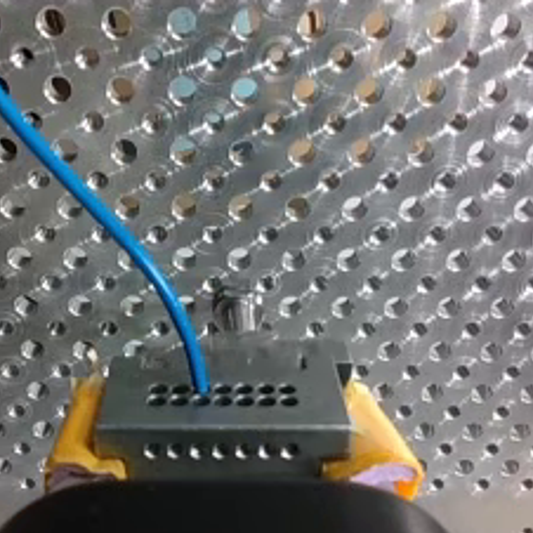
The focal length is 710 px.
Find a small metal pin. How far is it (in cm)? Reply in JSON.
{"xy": [237, 312], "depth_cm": 26.5}
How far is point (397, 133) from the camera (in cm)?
23.8
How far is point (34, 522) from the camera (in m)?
0.082
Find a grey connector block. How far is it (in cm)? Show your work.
Location: (225, 406)
Edges: (100, 406), (345, 406)
Size in the image = 345 - 100 = 245 px
Physical size ≈ 4.0 cm
Distance from the camera = focal length × physical size / size in the image = 710 × 4.0 / 245 = 11.6 cm
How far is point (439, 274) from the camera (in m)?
0.264
